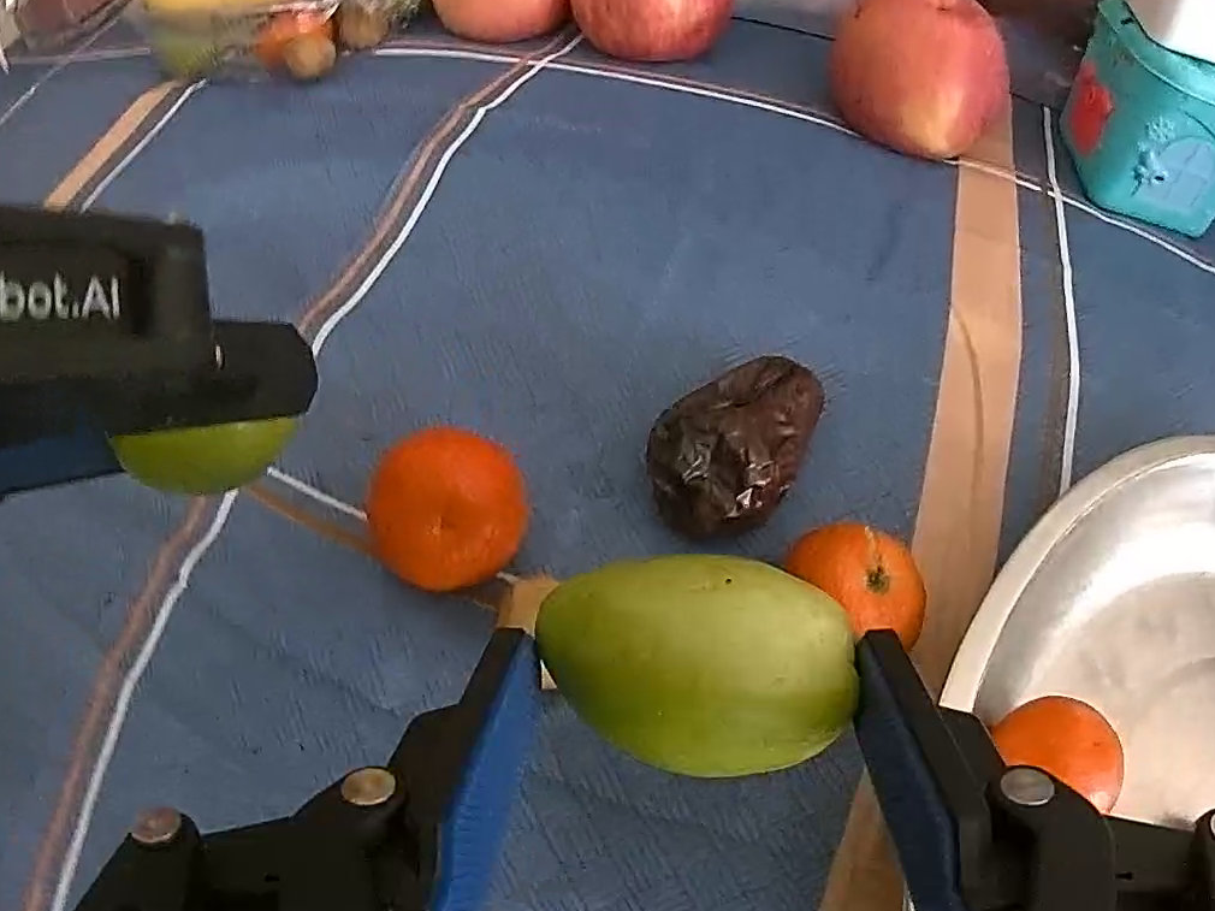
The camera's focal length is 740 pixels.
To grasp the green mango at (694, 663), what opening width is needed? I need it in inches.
1.4 in
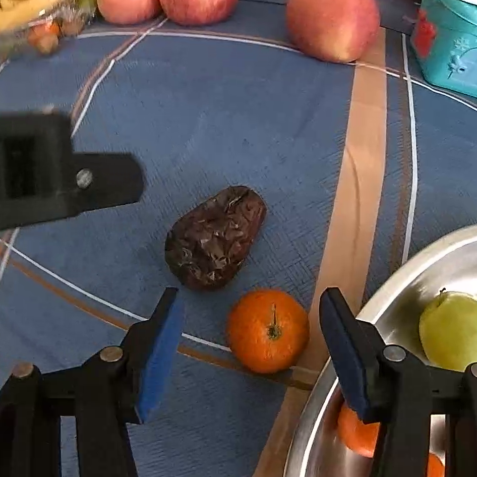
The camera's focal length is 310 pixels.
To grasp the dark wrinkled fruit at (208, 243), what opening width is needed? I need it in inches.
1.3 in
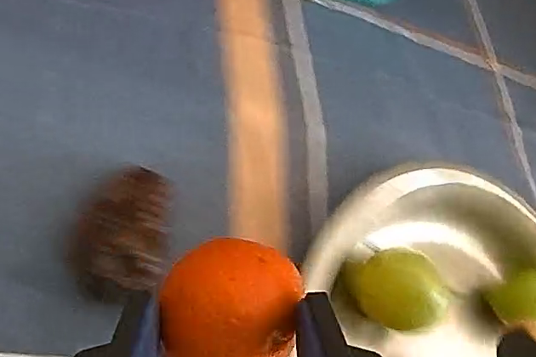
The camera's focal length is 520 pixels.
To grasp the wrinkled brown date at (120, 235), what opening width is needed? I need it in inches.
1.4 in
